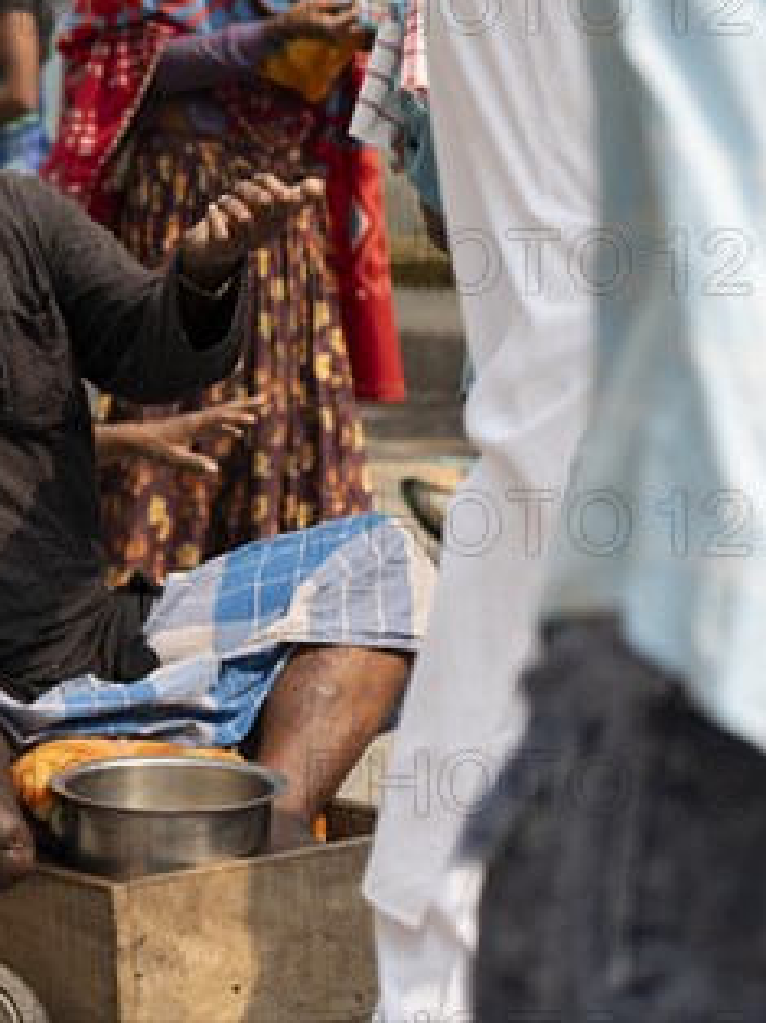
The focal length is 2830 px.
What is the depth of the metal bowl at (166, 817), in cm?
353.1
